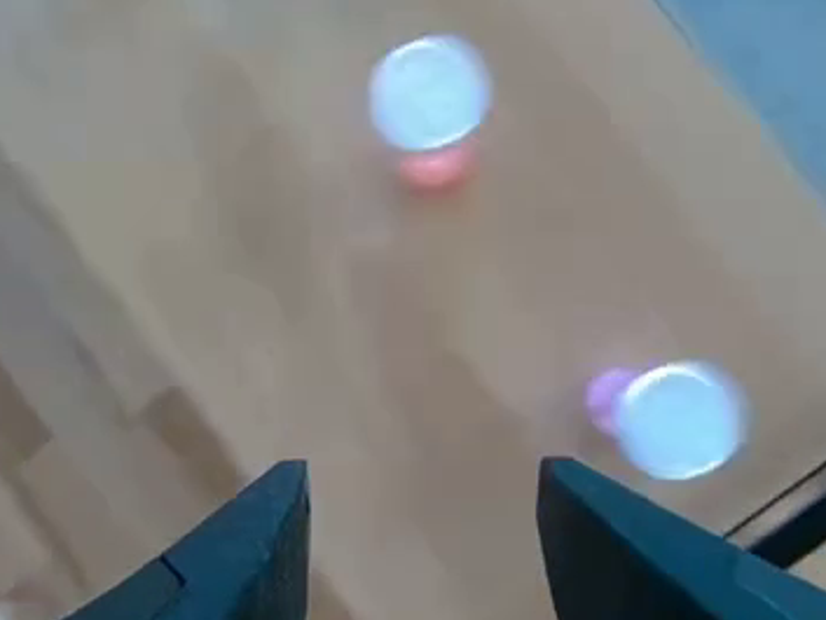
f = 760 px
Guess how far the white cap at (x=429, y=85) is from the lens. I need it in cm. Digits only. 18.1
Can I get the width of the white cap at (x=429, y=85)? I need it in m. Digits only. 0.028
